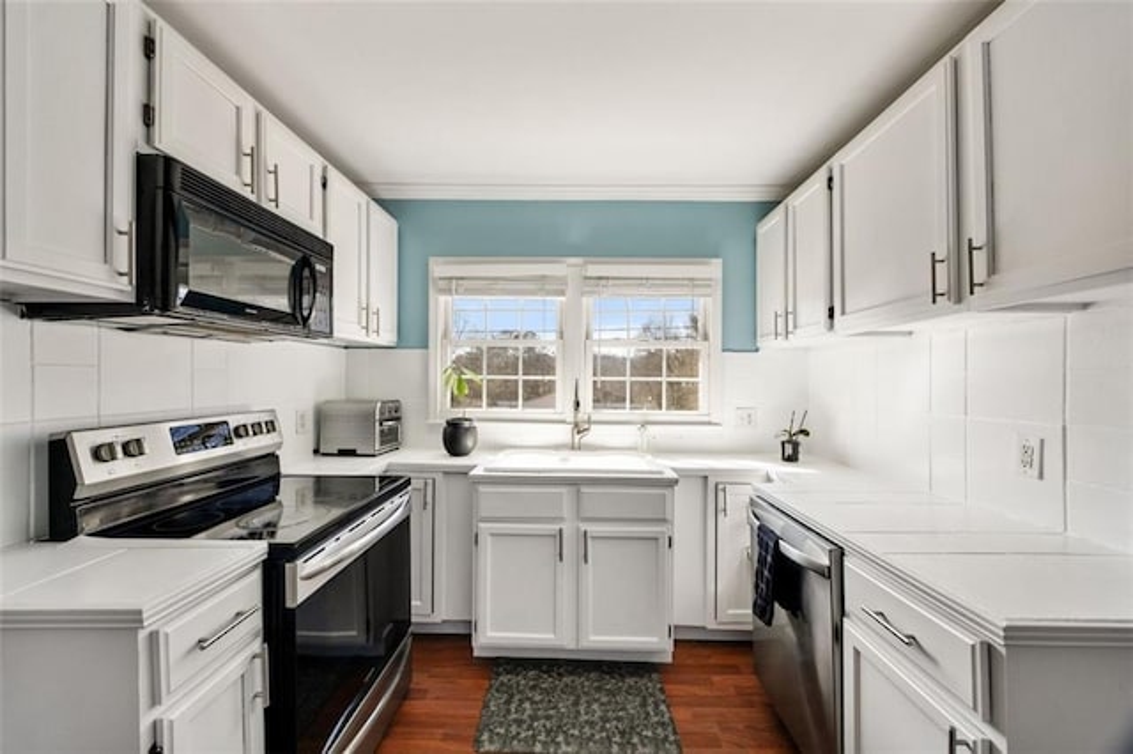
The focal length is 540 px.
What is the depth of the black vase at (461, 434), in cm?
285.4
